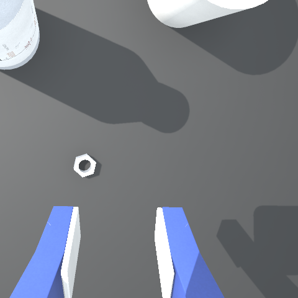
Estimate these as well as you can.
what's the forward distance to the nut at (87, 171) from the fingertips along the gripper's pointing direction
0.102 metres more.

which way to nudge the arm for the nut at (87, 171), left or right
Hmm, left.

